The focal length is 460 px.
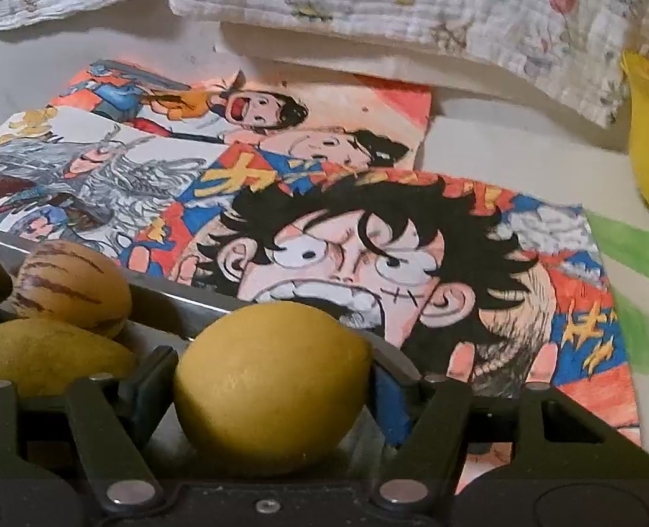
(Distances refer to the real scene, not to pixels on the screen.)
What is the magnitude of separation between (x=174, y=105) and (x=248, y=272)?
25.2 cm

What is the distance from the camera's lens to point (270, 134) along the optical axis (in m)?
0.388

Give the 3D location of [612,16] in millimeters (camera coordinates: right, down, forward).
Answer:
(247, -197, 290)

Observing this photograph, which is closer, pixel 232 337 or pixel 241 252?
pixel 232 337

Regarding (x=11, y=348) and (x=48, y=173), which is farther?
(x=48, y=173)

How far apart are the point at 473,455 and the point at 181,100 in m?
0.395

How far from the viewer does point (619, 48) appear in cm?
30.5

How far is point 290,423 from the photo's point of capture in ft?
0.352

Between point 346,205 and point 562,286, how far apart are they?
5.42 inches

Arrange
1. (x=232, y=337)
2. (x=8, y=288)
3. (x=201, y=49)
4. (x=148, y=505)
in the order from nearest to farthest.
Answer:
(x=148, y=505), (x=232, y=337), (x=8, y=288), (x=201, y=49)

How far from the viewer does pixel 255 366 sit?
0.354 ft

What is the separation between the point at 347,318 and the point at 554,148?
28.6cm

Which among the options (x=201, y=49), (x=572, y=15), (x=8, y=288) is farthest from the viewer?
(x=201, y=49)

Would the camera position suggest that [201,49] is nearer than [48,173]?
No

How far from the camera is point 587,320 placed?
193mm

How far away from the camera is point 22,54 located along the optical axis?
536 mm

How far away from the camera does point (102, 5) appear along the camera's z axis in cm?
42.3

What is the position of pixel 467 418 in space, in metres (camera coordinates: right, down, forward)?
(0.028, 0.030, 0.084)

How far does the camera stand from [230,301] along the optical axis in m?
0.203

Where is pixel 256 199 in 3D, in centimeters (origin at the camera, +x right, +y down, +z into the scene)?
(-4.4, -4.1, 29.6)

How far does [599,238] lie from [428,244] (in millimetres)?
122

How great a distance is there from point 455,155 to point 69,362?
32.4 centimetres

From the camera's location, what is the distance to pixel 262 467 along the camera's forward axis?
0.357ft
